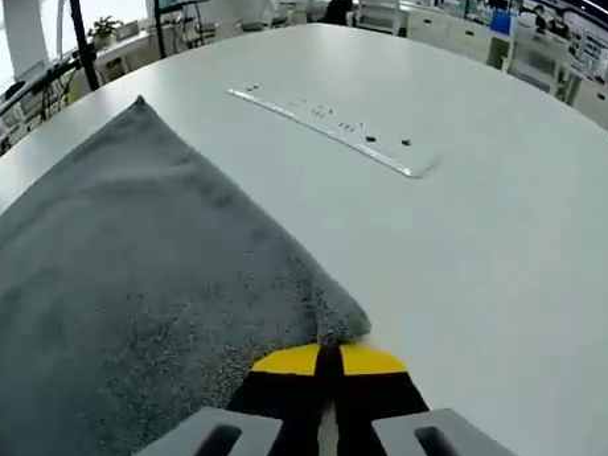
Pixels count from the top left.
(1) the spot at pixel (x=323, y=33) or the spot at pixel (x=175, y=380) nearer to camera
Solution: the spot at pixel (x=175, y=380)
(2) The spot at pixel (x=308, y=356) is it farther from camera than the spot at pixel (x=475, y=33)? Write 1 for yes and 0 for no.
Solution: 0
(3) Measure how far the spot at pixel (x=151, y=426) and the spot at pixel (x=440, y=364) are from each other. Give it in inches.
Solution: about 5.7 inches
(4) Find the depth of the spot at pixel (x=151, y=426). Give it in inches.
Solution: about 3.7 inches
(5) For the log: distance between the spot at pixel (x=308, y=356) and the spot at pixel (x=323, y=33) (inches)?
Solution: about 32.6 inches
